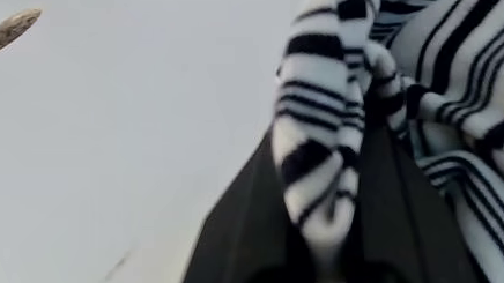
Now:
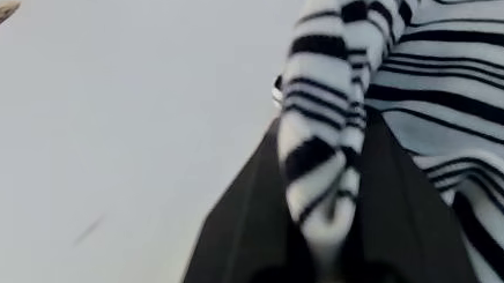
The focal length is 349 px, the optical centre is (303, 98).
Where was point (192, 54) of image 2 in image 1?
[203, 49]
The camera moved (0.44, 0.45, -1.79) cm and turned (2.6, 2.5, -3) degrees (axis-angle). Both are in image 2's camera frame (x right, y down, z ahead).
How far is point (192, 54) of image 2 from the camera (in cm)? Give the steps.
In image 1: (203, 49)
Lens distortion: small
Corrected for the turn = (203, 49) rotated by (-2.6, -2.5, 3) degrees = (189, 59)
Parallax in y = 59 - 54 = 5 px, too small to triangulate
Depth ≈ 19.8 cm
